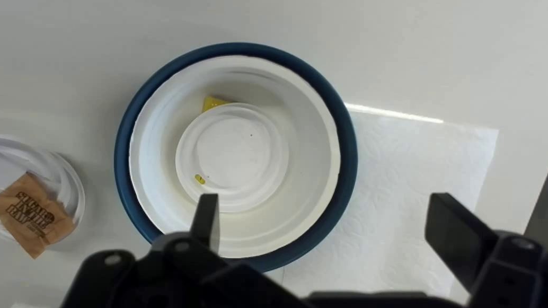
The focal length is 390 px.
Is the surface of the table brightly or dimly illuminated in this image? Brightly
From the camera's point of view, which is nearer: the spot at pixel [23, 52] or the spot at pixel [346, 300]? spot at pixel [346, 300]
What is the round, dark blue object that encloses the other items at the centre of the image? Bowl
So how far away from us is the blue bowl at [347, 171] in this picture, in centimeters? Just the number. 30.0
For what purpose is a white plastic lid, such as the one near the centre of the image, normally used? It is normally used to cover a cup or similar container.
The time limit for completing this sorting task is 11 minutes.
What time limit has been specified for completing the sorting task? 11 minutes
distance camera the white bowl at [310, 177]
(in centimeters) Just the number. 31.8
